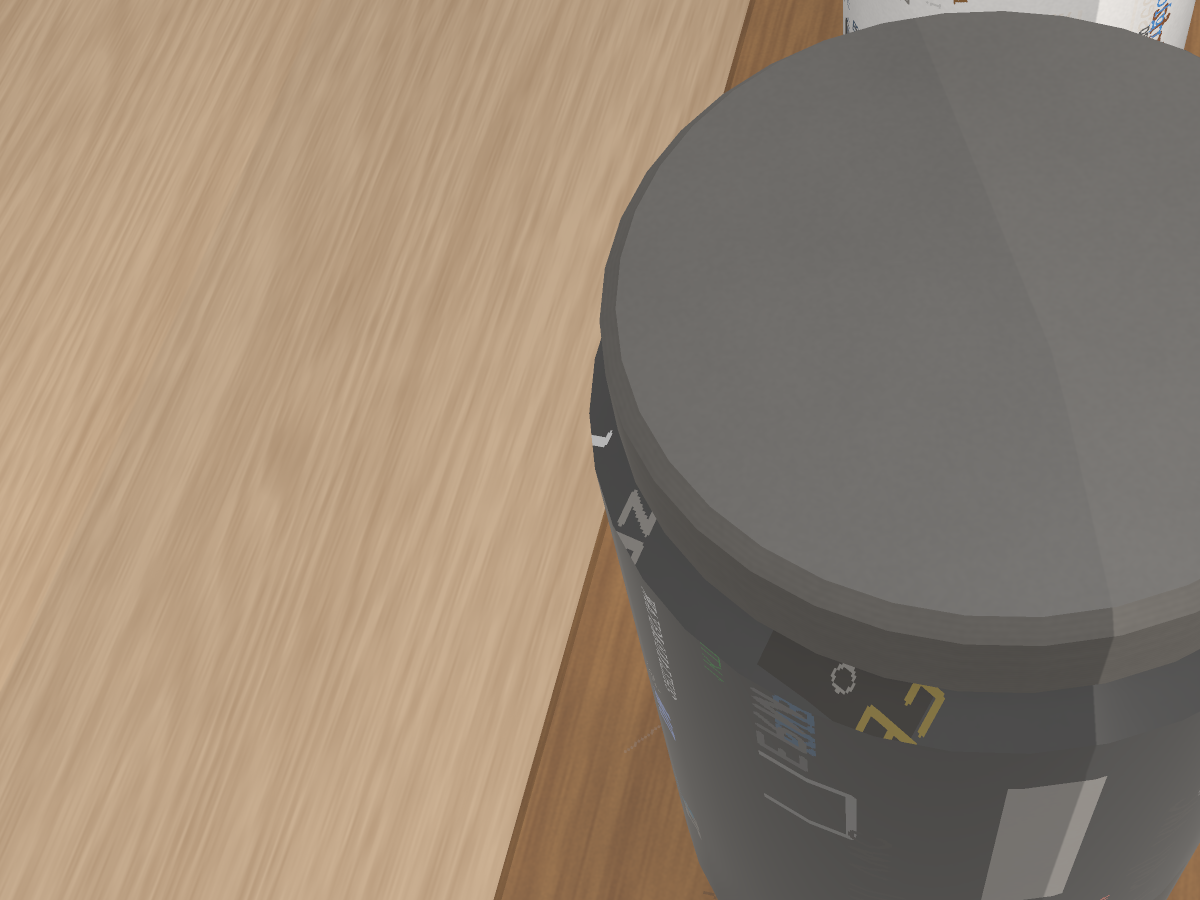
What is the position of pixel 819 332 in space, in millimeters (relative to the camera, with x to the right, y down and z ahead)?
(23, -12, 168)

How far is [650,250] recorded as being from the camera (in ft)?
0.578

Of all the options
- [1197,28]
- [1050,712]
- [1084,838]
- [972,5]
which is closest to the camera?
[1050,712]

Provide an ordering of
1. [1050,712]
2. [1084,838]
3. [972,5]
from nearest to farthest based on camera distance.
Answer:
1. [1050,712]
2. [1084,838]
3. [972,5]

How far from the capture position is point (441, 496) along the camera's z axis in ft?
4.119

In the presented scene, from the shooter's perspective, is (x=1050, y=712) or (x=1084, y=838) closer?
(x=1050, y=712)

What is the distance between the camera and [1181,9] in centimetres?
32.4

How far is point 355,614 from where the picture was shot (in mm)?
1211

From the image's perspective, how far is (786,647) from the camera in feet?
0.549

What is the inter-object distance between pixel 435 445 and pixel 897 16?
38.54 inches

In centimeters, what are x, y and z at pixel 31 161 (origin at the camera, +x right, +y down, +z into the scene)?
(-53.2, -27.0, 150.8)

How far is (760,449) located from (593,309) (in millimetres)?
1176

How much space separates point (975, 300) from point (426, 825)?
3.285 ft

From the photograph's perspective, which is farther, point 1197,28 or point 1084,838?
point 1197,28

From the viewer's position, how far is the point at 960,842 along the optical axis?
0.187 metres

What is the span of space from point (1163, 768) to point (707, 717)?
0.052m

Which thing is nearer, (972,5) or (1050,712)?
(1050,712)

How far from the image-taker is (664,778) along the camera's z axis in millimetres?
303

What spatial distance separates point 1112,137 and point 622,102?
1303mm

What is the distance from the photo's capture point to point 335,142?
1.469 metres

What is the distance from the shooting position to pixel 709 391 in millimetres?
166

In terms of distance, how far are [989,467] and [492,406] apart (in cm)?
114.4

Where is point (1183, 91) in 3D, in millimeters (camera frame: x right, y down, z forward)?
(65, -40, 178)
